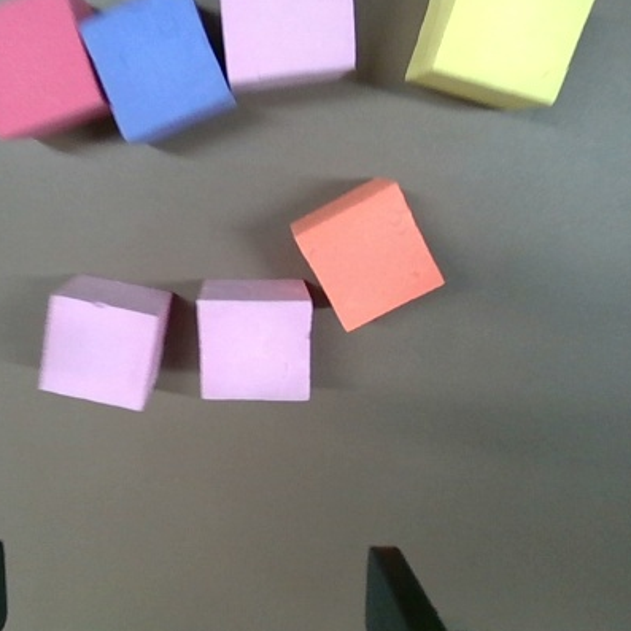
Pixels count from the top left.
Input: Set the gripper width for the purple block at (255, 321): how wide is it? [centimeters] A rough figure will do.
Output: Close to 6 centimeters.
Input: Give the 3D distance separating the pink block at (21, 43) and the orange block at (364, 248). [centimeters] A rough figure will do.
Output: Just about 21 centimeters.
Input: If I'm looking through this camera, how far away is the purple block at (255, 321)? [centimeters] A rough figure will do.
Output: I'd estimate 35 centimeters.
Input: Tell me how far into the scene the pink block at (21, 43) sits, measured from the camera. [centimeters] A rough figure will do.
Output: Looks like 31 centimeters.
